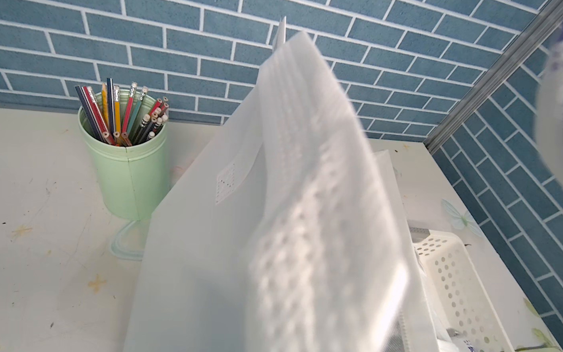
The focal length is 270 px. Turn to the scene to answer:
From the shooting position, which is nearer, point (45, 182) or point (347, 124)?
point (347, 124)

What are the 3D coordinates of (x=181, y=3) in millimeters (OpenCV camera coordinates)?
(-169, -267, 454)

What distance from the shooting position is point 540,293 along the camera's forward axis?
61.3 cm

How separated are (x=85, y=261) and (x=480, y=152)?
0.92 metres

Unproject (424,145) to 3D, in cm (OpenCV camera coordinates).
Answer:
(44.9, -8.4, 87.8)

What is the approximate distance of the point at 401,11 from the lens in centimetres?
55.4

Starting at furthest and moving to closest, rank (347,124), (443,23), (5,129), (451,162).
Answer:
(451,162)
(443,23)
(5,129)
(347,124)

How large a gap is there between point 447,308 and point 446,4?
21.42 inches

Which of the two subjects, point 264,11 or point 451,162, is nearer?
point 264,11

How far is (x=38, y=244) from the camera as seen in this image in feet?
1.17

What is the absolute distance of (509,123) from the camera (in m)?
0.69

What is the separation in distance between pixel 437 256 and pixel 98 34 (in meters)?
0.71

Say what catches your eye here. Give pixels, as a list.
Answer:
- bag wall [183,269]

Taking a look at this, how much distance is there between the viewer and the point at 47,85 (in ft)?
1.62

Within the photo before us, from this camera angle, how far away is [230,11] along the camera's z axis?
479 millimetres

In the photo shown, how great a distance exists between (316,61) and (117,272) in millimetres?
408

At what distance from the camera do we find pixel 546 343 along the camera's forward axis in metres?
0.53

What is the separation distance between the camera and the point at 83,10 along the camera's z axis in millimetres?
428
